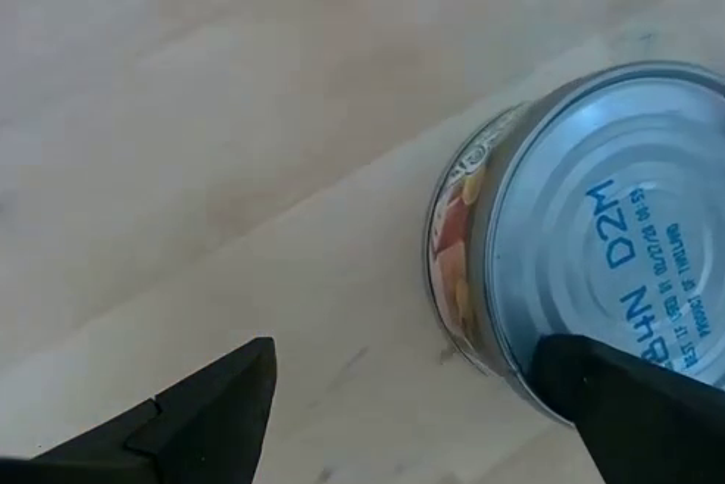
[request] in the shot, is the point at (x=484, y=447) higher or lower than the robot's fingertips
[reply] Lower
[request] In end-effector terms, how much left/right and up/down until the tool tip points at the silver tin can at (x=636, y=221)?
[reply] Right 0.052m / up 0.028m
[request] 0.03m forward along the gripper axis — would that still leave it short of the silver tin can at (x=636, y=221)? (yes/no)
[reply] No
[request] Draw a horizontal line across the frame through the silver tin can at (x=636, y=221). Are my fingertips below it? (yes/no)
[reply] Yes
